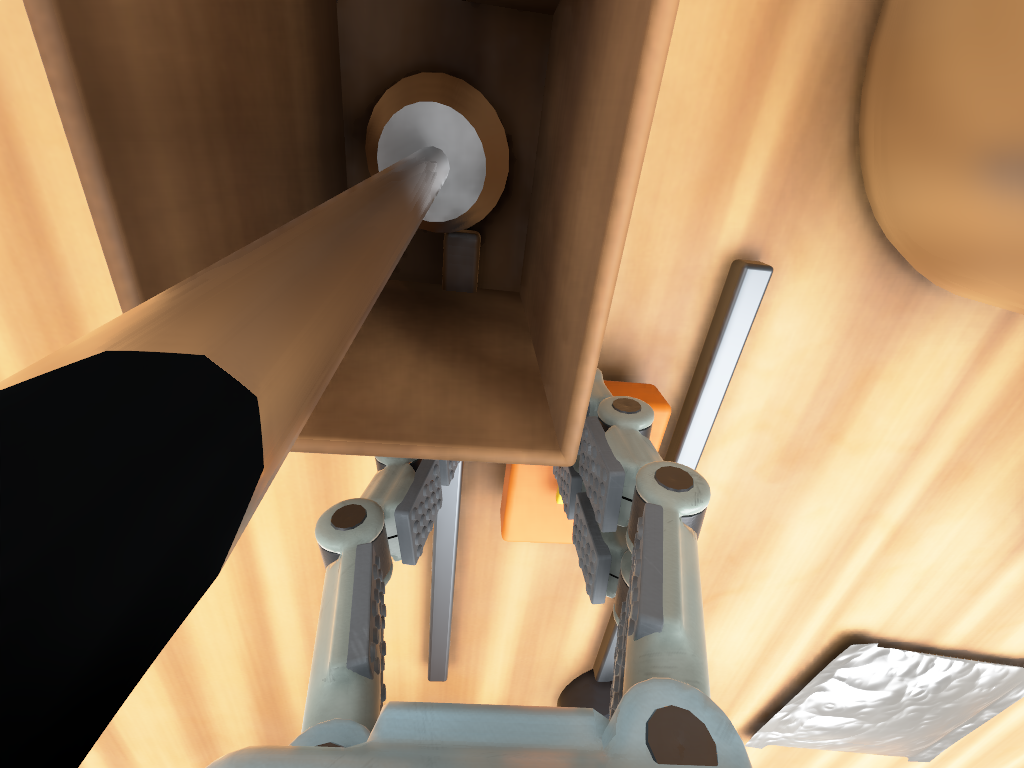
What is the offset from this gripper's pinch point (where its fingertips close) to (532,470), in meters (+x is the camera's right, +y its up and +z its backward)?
(0.008, -0.016, -0.018)

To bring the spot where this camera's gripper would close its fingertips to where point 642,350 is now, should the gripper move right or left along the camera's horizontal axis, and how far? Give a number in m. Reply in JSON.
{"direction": "right", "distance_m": 0.053}

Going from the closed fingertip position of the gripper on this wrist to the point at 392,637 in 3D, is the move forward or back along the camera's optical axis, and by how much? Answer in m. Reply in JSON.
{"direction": "forward", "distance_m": 0.106}

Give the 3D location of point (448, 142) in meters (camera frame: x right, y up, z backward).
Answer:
(-0.016, 0.061, -0.109)

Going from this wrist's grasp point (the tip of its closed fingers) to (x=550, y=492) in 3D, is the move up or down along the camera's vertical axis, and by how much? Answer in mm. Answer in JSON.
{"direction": "down", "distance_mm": 26}

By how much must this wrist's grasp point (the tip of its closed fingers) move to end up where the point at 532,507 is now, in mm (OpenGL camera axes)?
(8, -33, -27)

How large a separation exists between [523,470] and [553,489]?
0.051 ft

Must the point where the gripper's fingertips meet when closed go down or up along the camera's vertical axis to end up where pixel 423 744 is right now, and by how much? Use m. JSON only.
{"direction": "down", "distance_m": 0.025}

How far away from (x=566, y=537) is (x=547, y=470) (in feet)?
0.123

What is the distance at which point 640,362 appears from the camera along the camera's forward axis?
0.576 ft

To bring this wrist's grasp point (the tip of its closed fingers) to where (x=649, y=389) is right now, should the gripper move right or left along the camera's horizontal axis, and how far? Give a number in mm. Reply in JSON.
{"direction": "right", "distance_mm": 53}

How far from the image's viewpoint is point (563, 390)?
0.237 ft

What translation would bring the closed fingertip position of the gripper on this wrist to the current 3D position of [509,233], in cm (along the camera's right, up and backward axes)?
(-0.1, 6.8, -0.1)

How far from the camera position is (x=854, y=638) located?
0.914ft

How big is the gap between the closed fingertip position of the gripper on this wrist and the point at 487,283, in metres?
0.054

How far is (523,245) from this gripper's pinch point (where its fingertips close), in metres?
0.065

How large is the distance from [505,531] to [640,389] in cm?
8.0

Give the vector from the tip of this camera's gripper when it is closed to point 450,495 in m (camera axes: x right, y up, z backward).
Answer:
(-0.027, -0.033, -0.045)

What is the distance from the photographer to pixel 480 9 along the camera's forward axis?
0.118 m

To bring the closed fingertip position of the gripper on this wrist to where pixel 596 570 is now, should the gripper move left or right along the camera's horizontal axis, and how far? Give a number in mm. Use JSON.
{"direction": "right", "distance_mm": 21}
